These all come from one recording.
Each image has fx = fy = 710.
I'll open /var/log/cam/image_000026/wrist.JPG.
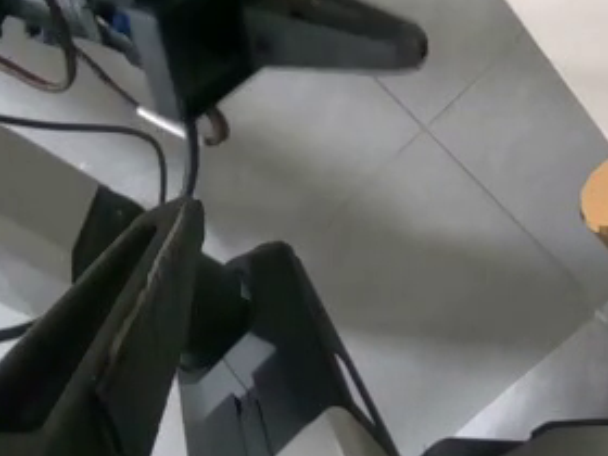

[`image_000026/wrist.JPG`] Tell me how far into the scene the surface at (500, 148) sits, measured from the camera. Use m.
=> Around 0.691 metres.
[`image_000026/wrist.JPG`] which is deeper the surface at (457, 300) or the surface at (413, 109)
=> The surface at (457, 300).
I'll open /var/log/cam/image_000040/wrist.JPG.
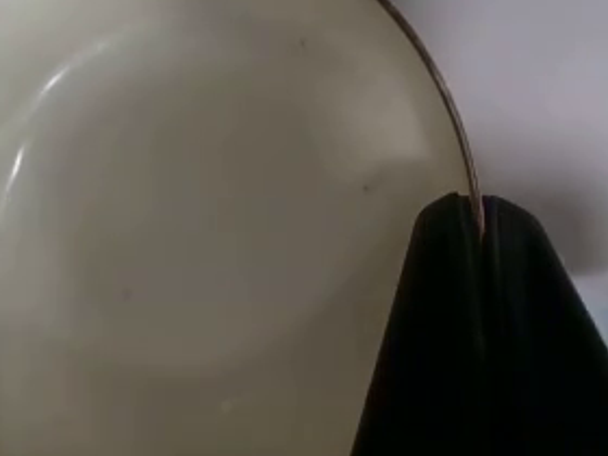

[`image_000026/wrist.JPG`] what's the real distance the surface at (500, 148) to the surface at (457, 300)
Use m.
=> Around 0.201 metres.
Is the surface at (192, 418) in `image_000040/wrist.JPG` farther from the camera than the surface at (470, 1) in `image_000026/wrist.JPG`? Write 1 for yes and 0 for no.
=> 0
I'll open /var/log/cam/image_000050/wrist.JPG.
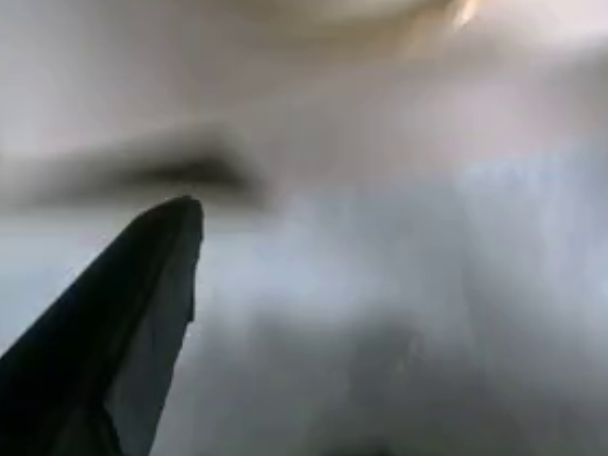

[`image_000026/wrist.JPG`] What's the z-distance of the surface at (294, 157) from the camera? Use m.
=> Around 0.664 metres.
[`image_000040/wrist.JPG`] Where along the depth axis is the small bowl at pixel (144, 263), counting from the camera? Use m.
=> Around 0.191 metres.
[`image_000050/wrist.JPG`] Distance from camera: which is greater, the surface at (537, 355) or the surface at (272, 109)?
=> The surface at (537, 355).
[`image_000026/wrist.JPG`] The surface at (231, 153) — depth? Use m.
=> Around 0.656 metres.
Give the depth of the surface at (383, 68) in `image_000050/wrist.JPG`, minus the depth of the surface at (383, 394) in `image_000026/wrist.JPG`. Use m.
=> -0.623 metres.
